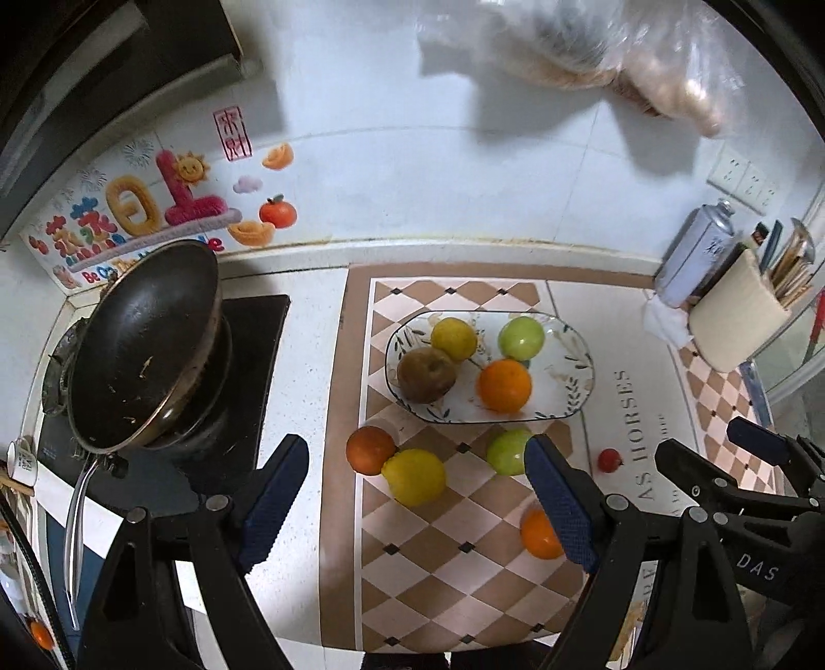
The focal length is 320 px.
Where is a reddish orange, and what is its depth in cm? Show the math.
Position in the image: (505, 385)
Endpoints: (483, 403), (526, 369)
Span in the image = √((526 − 483)² + (403 − 369)²) = 55 px
Real span ≈ 6.3 cm
Distance = focal length × real span / span in the image = 320 × 6.3 / 55 = 36.7 cm
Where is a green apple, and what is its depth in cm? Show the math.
Position in the image: (520, 338)
Endpoints: (506, 324), (537, 354)
Span in the image = √((537 − 506)² + (354 − 324)²) = 43 px
Real span ≈ 5.4 cm
Distance = focal length × real span / span in the image = 320 × 5.4 / 43 = 40.2 cm
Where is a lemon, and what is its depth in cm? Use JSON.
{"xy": [413, 473], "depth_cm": 29.1}
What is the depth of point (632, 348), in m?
0.43
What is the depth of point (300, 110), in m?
0.28
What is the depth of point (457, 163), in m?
0.36
